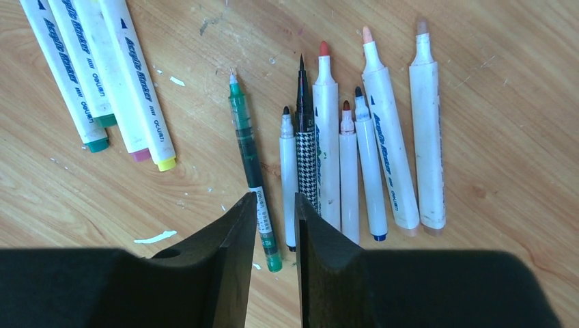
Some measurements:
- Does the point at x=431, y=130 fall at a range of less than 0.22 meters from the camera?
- yes
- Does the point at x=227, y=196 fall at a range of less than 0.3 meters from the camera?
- yes
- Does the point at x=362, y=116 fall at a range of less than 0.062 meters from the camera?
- no
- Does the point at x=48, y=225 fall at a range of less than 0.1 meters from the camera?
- no
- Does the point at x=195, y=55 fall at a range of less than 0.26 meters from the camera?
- yes
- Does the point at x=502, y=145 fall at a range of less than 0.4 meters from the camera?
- yes
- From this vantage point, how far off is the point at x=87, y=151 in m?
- 0.183 meters
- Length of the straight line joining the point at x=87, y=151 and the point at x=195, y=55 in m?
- 0.096 meters
